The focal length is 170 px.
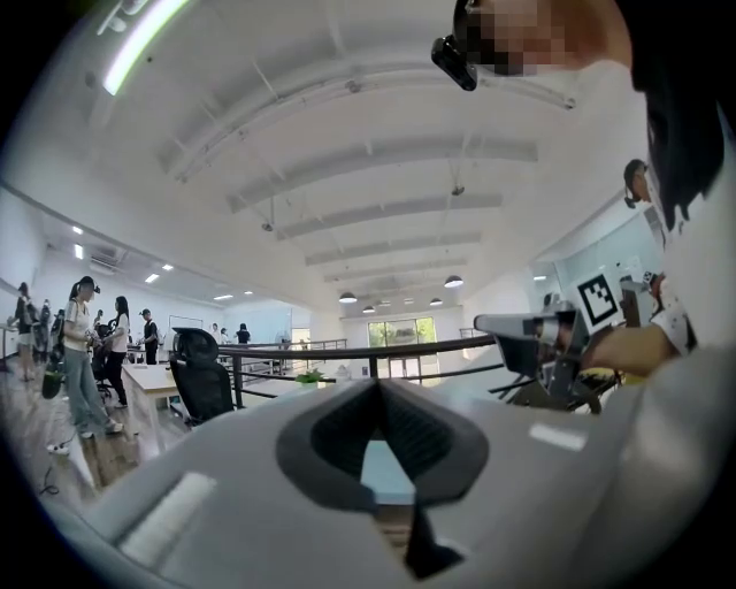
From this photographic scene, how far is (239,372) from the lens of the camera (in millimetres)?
1433

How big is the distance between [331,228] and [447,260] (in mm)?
4080

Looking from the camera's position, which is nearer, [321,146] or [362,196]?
[321,146]

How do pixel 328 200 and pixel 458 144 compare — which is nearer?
pixel 458 144

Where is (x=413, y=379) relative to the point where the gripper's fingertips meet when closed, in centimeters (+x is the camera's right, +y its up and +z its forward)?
(28.6, -58.4, 106.5)

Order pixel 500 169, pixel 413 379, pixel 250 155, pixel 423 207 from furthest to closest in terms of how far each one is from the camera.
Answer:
pixel 423 207 → pixel 500 169 → pixel 250 155 → pixel 413 379

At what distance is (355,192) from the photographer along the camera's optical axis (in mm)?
3238

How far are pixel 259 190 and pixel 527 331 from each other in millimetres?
3948

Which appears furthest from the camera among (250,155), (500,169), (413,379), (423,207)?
(423,207)

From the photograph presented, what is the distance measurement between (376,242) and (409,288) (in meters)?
2.674

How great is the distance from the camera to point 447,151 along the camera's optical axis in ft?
7.488

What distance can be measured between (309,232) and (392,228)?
218.0cm

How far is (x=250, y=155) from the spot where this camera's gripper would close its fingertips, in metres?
3.396

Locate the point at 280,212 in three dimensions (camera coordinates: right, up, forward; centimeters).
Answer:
(-208.1, 179.2, 338.5)

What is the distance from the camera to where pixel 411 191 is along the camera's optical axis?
10.935 ft

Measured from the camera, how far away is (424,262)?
590.4 cm

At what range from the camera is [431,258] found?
5.664m

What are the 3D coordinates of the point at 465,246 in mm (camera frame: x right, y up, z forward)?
(2948, 1468, 5083)

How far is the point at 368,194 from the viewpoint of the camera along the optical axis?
336.0 cm

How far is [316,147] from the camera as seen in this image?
2117 millimetres

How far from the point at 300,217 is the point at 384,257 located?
9.405 feet

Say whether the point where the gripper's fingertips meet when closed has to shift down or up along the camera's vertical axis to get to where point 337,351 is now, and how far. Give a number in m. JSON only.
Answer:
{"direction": "down", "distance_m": 0.406}

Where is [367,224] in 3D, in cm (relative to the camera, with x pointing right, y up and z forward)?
(-15.1, 174.0, 427.4)

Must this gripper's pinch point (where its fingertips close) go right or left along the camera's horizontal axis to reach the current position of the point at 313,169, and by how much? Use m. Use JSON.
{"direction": "left", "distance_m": 1.040}

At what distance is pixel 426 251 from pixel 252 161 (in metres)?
4.957

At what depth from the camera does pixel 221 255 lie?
2.655m

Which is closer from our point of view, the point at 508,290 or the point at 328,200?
the point at 328,200
